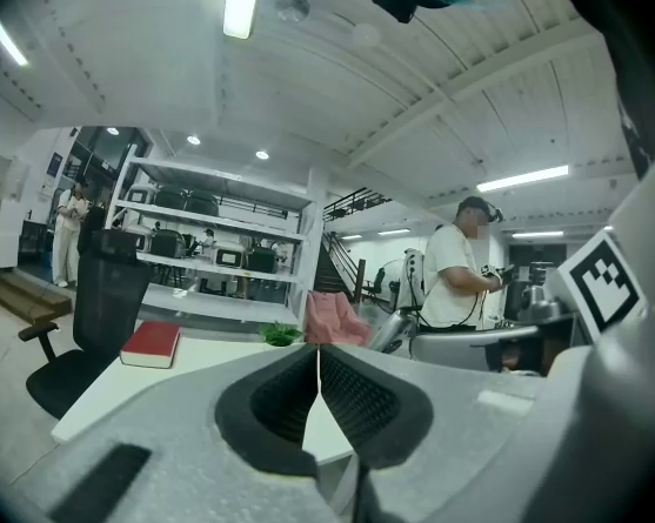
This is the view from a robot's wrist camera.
<question>Along the viewing direction, how far away is the spot at pixel 402,212?</question>
<answer>4.47 meters</answer>
<question>Relative to the camera, is the spot at pixel 461,194 nearer than the spot at pixel 418,200? Reply YES or NO.</question>
<answer>YES</answer>
<question>For this photo, is the spot at pixel 258,335 or the spot at pixel 204,169 closer to the camera?</question>
<answer>The spot at pixel 204,169</answer>
<question>Find the real distance, not the image one, between the spot at pixel 258,335 and the spot at pixel 189,215.</question>
<answer>1.60 meters</answer>
<question>Give me the depth of the spot at pixel 465,166.</question>
<answer>2.10 meters</answer>
<question>Looking at this photo, what's the depth of the spot at pixel 189,215?</question>
<answer>1.24 meters</answer>
<question>How far off is the spot at pixel 465,166 from the spot at pixel 461,194?</question>
<answer>0.85 meters</answer>
<question>how far apart the spot at pixel 418,200 and the spot at pixel 402,212</question>
<answer>1.13 meters</answer>
